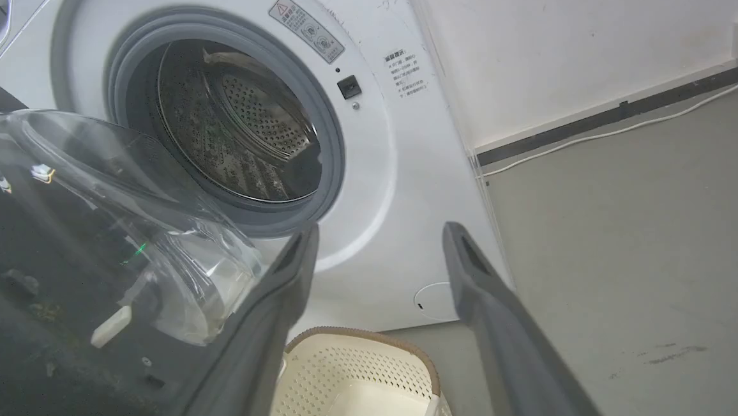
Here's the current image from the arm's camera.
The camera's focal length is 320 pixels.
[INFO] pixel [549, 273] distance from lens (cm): 60
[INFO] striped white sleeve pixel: Not visible
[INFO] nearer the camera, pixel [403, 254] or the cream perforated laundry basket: pixel [403, 254]
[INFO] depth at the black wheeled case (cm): Black wheeled case not found
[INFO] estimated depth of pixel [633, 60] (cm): 74
